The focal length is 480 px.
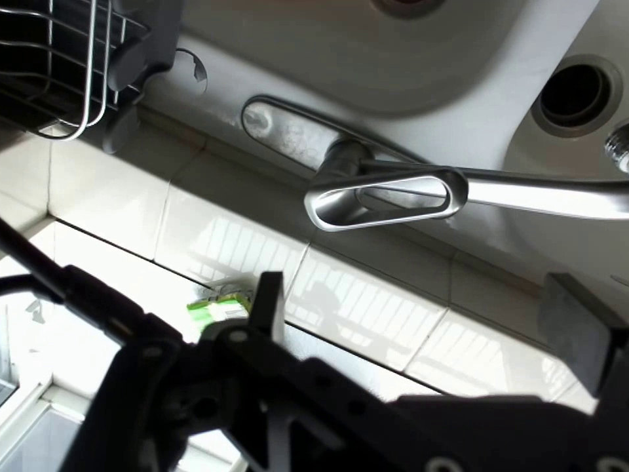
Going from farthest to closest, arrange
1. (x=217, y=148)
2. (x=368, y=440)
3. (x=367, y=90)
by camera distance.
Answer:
1. (x=217, y=148)
2. (x=367, y=90)
3. (x=368, y=440)

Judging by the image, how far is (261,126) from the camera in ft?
1.521

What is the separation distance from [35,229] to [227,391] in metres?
0.452

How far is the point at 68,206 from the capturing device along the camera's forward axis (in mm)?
488

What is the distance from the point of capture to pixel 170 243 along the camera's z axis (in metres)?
0.481

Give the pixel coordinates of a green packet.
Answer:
[220, 309]

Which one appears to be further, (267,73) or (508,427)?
(267,73)

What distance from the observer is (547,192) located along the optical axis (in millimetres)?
289

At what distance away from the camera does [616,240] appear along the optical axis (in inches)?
20.18

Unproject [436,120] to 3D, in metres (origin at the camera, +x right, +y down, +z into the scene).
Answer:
(0.106, -0.100, 0.414)

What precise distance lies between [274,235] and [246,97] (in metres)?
0.134

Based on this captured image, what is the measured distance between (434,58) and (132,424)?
14.89 inches

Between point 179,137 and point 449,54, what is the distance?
0.272 metres

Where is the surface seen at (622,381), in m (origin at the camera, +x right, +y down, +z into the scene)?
(0.058, 0.028, 0.091)

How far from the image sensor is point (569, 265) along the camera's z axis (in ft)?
1.691

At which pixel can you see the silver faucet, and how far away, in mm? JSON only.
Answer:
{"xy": [551, 195], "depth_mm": 288}

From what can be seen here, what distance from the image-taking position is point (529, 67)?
370mm

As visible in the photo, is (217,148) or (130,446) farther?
(217,148)

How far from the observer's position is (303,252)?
0.455 metres
